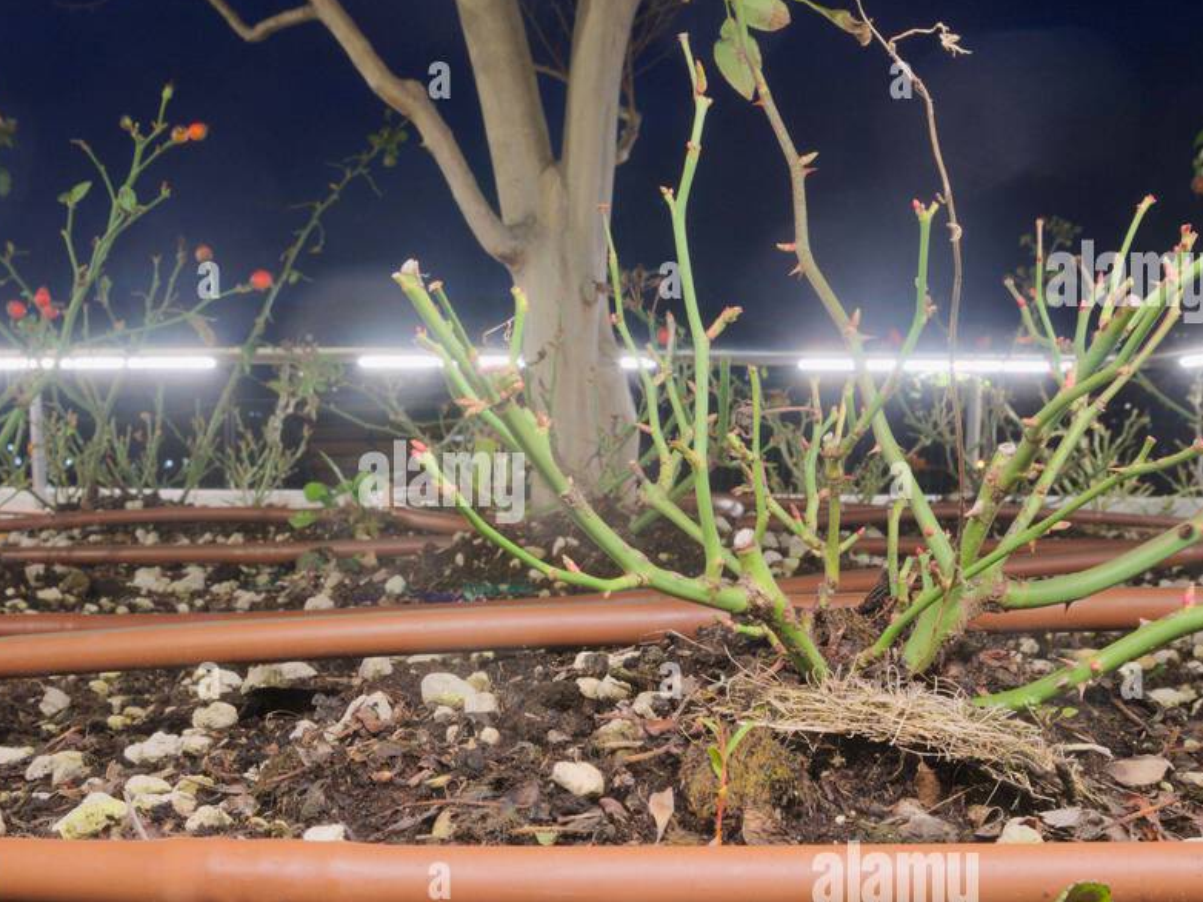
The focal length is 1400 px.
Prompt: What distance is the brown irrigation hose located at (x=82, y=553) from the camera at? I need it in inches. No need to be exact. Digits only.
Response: 58

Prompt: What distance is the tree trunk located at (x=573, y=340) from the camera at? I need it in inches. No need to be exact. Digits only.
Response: 57

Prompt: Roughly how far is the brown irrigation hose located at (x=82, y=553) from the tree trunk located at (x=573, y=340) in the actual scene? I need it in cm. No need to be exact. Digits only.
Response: 56

